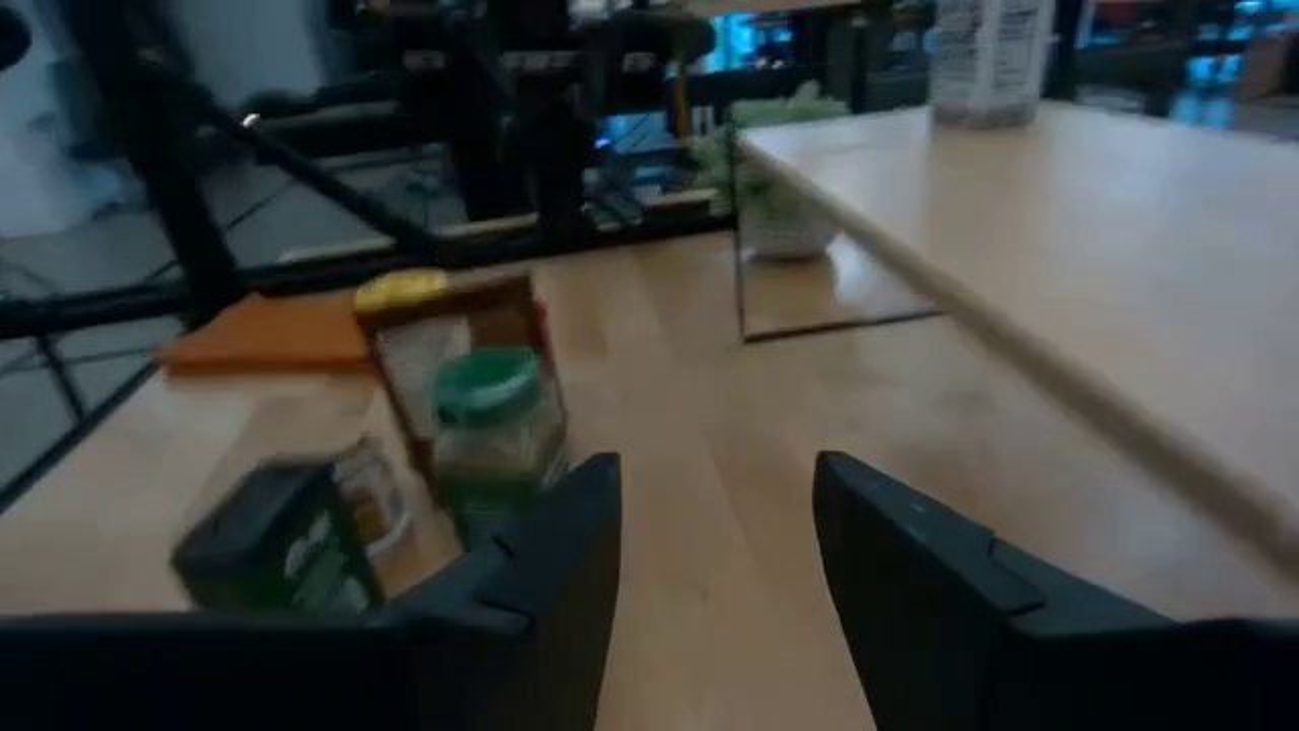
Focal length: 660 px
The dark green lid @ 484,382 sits 0.25 m from the camera.
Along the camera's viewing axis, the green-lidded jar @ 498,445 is 0.25 m out.
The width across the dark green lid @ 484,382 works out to 0.04 m.
